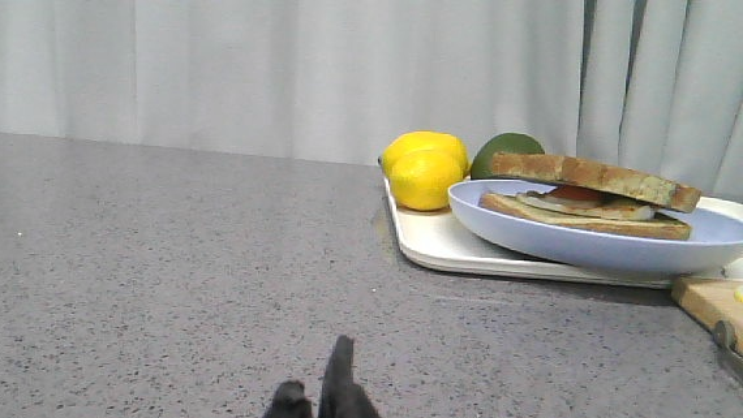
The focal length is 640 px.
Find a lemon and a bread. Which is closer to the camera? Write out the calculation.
Lemon: pixel (422, 175), depth ≈ 56.7 cm
Bread: pixel (662, 227), depth ≈ 48.6 cm
Depths: 48.6 < 56.7
Closer to the camera: bread
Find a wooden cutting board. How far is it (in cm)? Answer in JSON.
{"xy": [709, 302], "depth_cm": 39.9}
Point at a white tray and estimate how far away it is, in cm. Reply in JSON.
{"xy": [434, 240], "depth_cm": 52.1}
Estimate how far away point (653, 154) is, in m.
0.78
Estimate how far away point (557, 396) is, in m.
0.31
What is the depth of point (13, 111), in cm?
75.0
